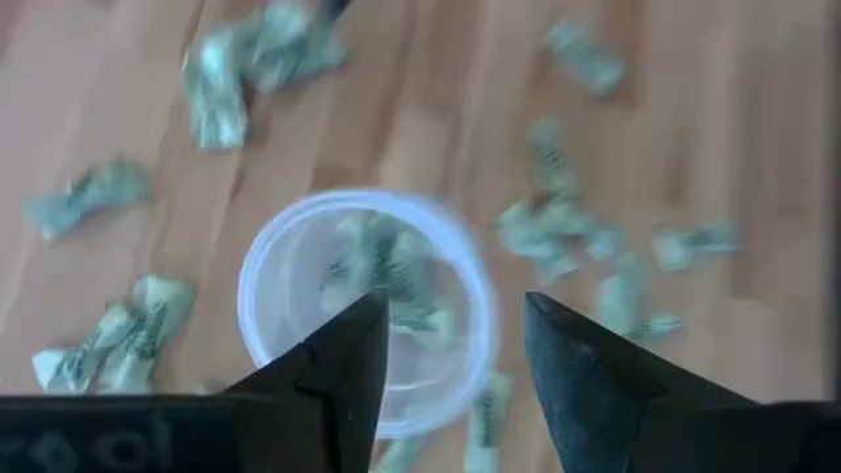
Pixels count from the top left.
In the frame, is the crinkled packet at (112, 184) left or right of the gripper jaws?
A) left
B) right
A
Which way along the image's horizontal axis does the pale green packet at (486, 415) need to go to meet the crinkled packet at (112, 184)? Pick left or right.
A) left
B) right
A
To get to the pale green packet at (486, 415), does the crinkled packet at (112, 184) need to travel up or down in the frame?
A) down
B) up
A
